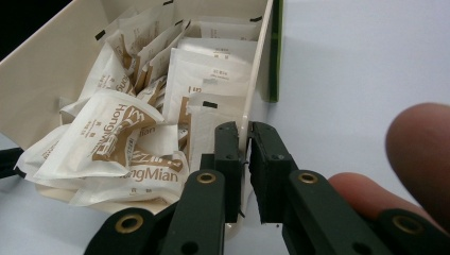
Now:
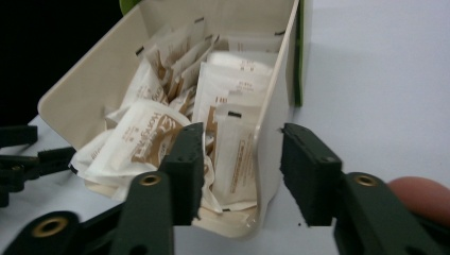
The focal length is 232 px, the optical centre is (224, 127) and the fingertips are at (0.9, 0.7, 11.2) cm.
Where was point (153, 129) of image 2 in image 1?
[118, 122]
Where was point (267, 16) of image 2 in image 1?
[243, 1]
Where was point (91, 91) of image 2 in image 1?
[40, 81]
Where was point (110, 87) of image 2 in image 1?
[66, 77]
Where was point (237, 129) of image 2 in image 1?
[213, 120]
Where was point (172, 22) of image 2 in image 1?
[137, 5]
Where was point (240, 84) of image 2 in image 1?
[214, 72]
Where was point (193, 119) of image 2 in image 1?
[164, 111]
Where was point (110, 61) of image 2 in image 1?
[64, 45]
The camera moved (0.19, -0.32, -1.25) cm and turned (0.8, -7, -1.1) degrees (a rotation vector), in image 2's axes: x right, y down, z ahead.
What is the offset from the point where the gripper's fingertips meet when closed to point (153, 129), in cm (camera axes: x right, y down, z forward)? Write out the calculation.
In image 1: (118, 122)
Lens distortion: small
Corrected for the turn = (118, 122) rotated by (-0.8, 7, 1.1) degrees = (151, 124)
Disparity in y = 124 - 129 = -5 px, too small to triangulate
Depth by eye ≈ 14.9 cm
Right of the camera = (x - centre x) * depth / focal length = (153 - 224) * 14.9 / 232 = -4.6 cm
Down from the camera = (y - centre y) * depth / focal length = (129 - 127) * 14.9 / 232 = 0.1 cm
From the fingertips = (right, down, depth) - fingertips = (-4.6, 0.1, 14.9) - (0.9, 0.7, 11.2) = (-5.5, -0.6, 3.7) cm
Between the fingers? no
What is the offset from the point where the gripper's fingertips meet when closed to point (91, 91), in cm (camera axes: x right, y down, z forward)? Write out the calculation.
In image 1: (40, 81)
Lens distortion: small
Corrected for the turn = (40, 81) rotated by (-0.8, 7, 1.1) degrees = (83, 85)
Disparity in x = 83 - 91 = -8 px, too small to triangulate
Depth by eye ≈ 16.3 cm
Right of the camera = (x - centre x) * depth / focal length = (91 - 224) * 16.3 / 232 = -9.3 cm
Down from the camera = (y - centre y) * depth / focal length = (91 - 127) * 16.3 / 232 = -2.5 cm
From the fingertips = (right, down, depth) - fingertips = (-9.3, -2.5, 16.3) - (0.9, 0.7, 11.2) = (-10.2, -3.2, 5.1) cm
Between the fingers? no
